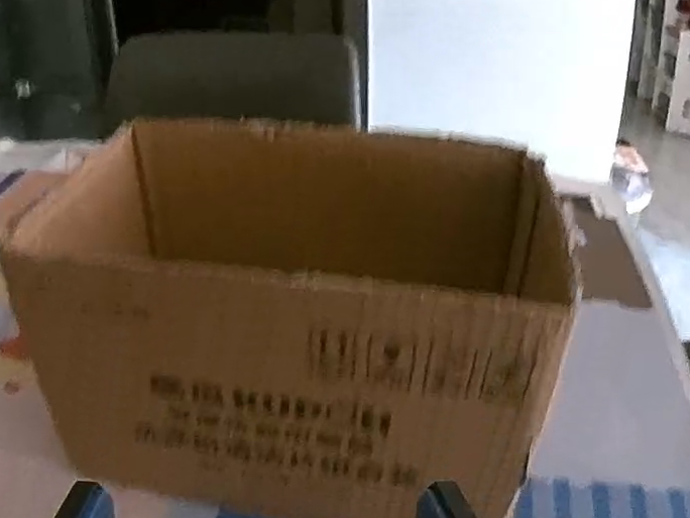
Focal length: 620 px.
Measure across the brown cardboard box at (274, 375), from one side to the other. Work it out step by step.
True size ≈ 20.3 cm
Edges: (255, 512), (310, 127)
Apparent size = √((310 − 255)² + (512 − 127)²) = 389 px
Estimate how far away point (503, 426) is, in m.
0.22
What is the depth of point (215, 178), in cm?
35.3
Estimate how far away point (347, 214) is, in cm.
34.4
